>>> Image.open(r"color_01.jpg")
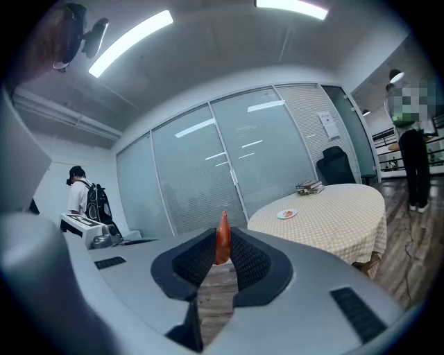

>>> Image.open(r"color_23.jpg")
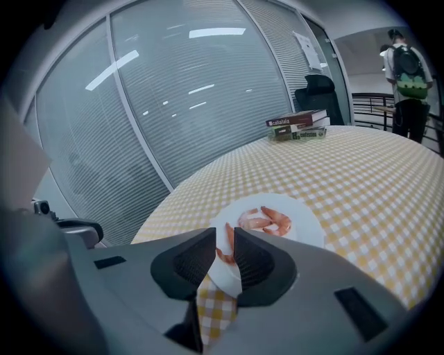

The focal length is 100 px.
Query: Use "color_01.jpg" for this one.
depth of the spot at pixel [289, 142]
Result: 1.24 metres
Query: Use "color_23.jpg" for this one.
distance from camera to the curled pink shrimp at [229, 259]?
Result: 0.11 metres
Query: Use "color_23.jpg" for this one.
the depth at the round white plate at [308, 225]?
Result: 0.10 metres
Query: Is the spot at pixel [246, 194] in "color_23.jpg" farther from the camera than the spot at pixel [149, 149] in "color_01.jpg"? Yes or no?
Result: No
